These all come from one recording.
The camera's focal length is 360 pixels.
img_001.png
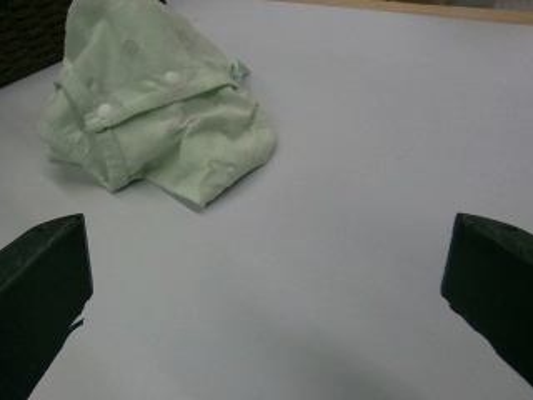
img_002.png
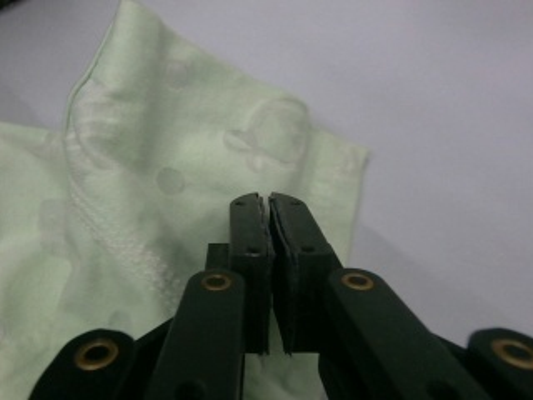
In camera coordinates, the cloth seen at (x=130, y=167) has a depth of 102 millimetres.
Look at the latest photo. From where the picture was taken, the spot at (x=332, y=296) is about 68 millimetres away.
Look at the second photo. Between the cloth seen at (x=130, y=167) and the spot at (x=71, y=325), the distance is 45 millimetres.
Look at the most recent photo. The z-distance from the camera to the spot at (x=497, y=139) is 136 millimetres.
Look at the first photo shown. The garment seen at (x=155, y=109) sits 208 millimetres from the camera.
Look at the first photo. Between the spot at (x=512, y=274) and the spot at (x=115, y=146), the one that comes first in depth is the spot at (x=512, y=274).
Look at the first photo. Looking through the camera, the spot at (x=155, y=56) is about 205 millimetres away.
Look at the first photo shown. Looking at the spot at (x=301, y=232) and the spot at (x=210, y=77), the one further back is the spot at (x=210, y=77).
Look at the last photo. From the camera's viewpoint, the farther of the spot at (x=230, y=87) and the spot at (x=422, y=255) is the spot at (x=230, y=87).
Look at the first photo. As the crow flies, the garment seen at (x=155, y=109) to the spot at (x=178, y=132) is 20 millimetres.
